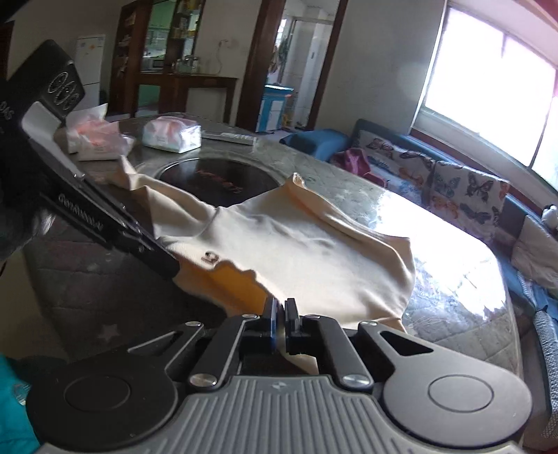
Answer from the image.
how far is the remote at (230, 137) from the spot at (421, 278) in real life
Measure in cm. 57.2 cm
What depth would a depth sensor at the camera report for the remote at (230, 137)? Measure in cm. 65.3 cm
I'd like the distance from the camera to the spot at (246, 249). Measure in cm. 28.5 cm
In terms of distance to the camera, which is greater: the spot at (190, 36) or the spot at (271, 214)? The spot at (190, 36)
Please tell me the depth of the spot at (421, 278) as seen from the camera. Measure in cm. 34.6 cm
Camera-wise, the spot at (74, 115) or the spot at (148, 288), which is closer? The spot at (148, 288)
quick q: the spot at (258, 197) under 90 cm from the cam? Yes
